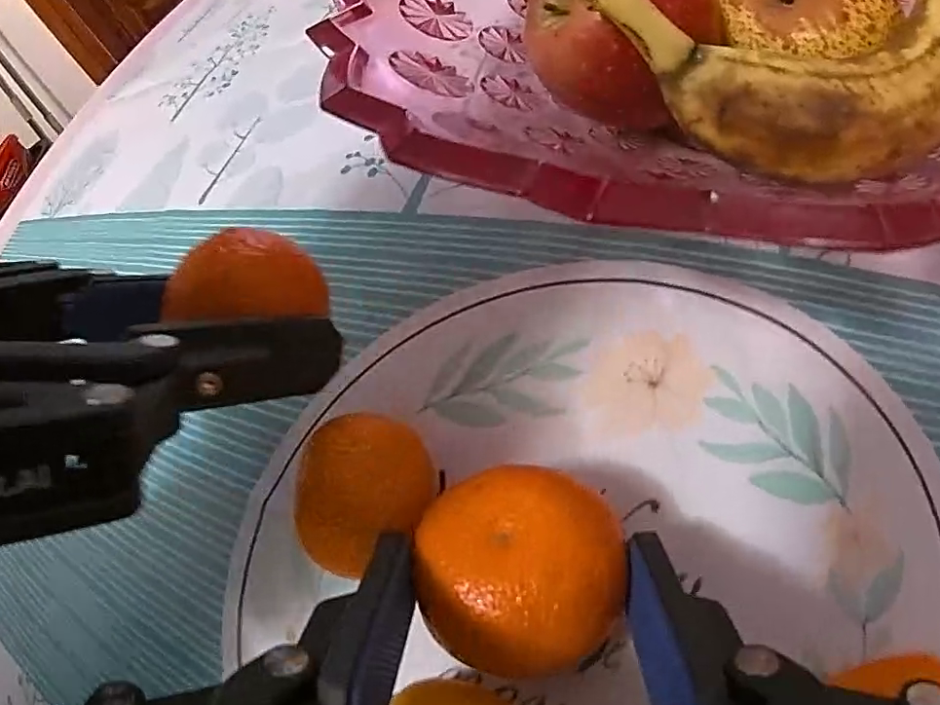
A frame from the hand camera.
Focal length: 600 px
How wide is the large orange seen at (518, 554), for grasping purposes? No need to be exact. roughly 4 cm
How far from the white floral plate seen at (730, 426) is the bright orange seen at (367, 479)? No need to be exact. The distance is about 9 cm.
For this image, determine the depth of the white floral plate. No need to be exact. 14 cm from the camera.
